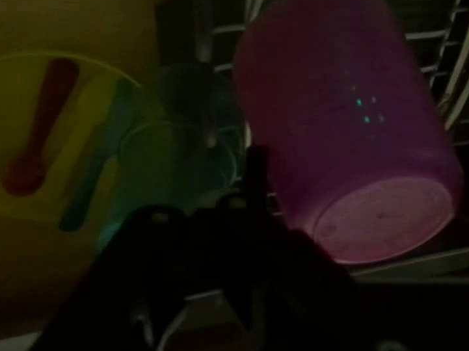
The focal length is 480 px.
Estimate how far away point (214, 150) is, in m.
0.30
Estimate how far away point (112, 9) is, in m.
0.35
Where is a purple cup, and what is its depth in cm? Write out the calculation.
Pixel: (334, 95)
Edges: (269, 155), (429, 89)
Size in pixels = √((429 - 269)² + (155 - 89)²) = 173 px
Actual size ≈ 5.9 cm
Depth = focal length × actual size / size in pixels = 480 × 5.9 / 173 = 16.4 cm
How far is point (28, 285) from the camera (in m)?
0.53
